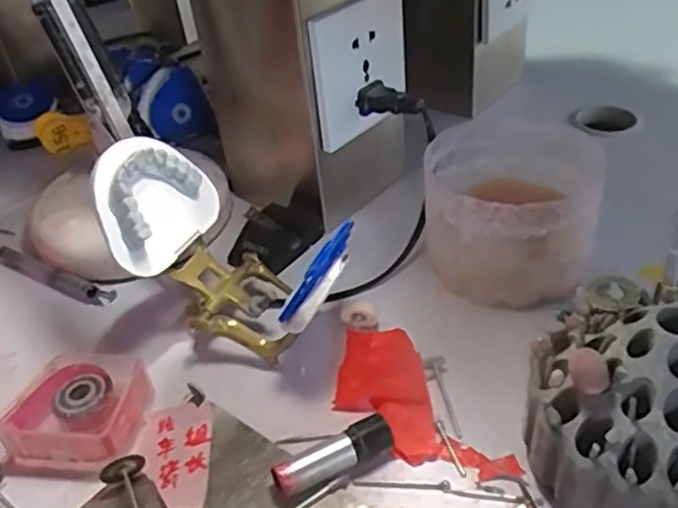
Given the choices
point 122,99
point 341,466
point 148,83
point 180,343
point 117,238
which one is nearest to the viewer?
point 341,466

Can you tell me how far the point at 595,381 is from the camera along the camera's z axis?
25.8 centimetres

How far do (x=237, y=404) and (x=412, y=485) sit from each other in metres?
0.103

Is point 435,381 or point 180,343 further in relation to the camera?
point 180,343

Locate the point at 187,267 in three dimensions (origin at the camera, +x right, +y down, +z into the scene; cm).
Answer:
(-8.6, 0.8, 37.2)

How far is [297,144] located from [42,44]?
314 mm

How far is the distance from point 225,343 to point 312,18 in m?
0.196

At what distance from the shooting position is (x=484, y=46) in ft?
1.792

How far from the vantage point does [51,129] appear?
1.909ft

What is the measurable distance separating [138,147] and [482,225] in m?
0.191

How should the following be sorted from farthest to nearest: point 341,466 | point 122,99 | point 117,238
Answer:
1. point 122,99
2. point 117,238
3. point 341,466

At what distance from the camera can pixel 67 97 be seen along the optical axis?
620 mm

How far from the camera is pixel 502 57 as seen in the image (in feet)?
1.918

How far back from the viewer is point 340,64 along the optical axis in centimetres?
40.5

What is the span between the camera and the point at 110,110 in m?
0.439

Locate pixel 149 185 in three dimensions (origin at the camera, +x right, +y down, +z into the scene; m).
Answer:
(-0.106, -0.038, 0.364)

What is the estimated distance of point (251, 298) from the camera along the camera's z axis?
37.7 centimetres

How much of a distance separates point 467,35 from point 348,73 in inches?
6.39

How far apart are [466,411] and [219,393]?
13.2 cm

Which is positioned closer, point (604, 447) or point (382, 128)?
point (604, 447)

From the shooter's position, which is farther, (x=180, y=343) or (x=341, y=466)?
(x=180, y=343)

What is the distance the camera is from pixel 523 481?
0.300 meters

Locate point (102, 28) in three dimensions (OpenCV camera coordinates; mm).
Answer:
(-347, -331, 954)
